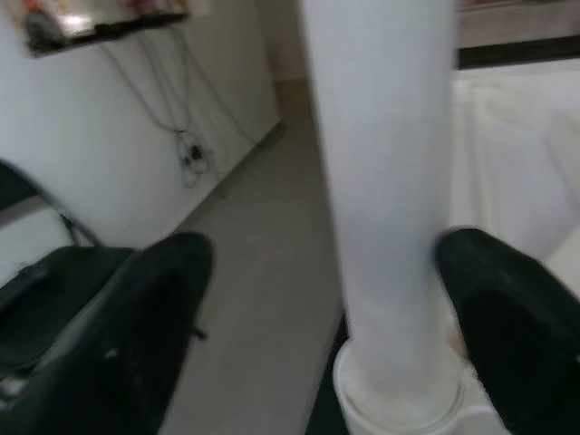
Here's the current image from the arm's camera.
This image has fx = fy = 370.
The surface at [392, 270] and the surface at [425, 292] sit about 0.013 m from each other.
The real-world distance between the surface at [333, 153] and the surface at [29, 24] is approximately 1.155 m.
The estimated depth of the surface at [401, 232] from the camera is 0.096 m.
